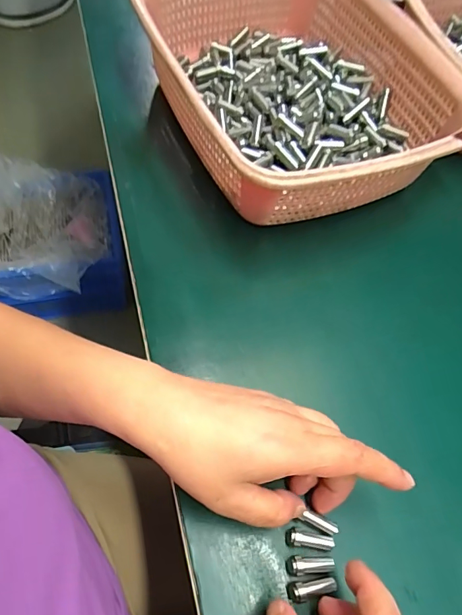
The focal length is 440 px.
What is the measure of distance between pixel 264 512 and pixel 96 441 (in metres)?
0.35

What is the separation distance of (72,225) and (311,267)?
84.6 cm

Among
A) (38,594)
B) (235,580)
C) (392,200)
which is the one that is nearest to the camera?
(38,594)

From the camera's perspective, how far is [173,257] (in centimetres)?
38.4

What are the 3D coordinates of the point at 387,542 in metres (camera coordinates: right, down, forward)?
(0.095, 0.148, 0.267)

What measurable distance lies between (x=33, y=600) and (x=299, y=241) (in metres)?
0.32

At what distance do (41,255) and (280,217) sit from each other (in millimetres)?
829

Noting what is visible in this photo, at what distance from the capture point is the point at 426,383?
0.34 m

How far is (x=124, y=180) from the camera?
409mm

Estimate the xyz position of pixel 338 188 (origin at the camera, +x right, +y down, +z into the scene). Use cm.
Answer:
(7.7, -8.5, 37.4)

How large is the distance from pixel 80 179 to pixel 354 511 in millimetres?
1069

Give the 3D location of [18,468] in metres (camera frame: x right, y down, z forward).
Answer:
(-0.117, 0.089, 0.215)

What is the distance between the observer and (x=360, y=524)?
0.27 m

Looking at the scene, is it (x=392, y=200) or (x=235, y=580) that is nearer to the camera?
(x=235, y=580)

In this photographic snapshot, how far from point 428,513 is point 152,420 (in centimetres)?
19.2

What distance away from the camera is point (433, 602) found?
252mm

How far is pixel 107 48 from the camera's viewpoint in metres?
0.55

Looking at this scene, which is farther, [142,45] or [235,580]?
[142,45]

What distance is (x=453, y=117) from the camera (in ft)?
1.37

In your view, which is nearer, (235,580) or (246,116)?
(235,580)

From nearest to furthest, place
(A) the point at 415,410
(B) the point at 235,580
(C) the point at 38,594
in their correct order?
(C) the point at 38,594 → (B) the point at 235,580 → (A) the point at 415,410

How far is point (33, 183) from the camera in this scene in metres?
1.10

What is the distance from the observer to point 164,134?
47.7cm
